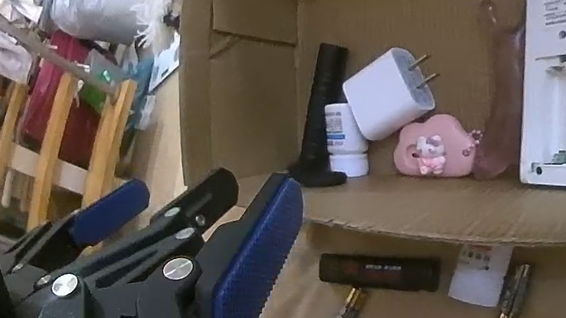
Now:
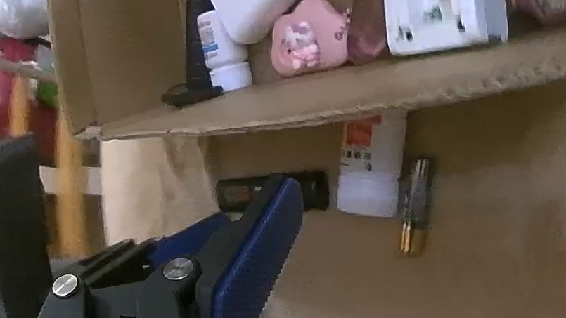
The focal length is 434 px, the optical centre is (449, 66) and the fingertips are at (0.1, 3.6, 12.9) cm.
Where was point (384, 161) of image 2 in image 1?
[498, 264]
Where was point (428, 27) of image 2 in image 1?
[555, 166]
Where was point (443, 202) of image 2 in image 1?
[537, 299]
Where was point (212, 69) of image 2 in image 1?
[334, 154]
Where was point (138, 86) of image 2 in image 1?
[252, 151]
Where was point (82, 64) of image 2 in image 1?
[206, 122]
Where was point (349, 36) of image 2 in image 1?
[476, 155]
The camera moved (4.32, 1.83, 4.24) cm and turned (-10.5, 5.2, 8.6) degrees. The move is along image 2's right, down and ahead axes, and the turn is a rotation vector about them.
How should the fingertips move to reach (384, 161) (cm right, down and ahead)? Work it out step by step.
Match in image 1: (498, 264)
Lens distortion: too large to triangulate
Estimated depth ≈ 17.2 cm
Right of the camera = (x - centre x) · depth / focal length = (384 - 449) · 17.2 / 434 = -2.6 cm
Down from the camera = (y - centre y) · depth / focal length = (161 - 66) · 17.2 / 434 = 3.8 cm
Offset = (right, down, depth) - fingertips = (-2.6, 3.8, 17.2) - (0.1, 3.6, 12.9) = (-2.7, 0.2, 4.3) cm
Between the fingers? no
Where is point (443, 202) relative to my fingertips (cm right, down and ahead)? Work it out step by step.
Match in image 1: (537, 299)
Lens distortion: too large to triangulate
Estimated depth ≈ 17.3 cm
Right of the camera ≈ -0.2 cm
Down from the camera ≈ 5.6 cm
Offset = (right, down, depth) - fingertips = (-0.2, 5.6, 17.3) - (0.1, 3.6, 12.9) = (-0.3, 2.0, 4.4) cm
Between the fingers? no
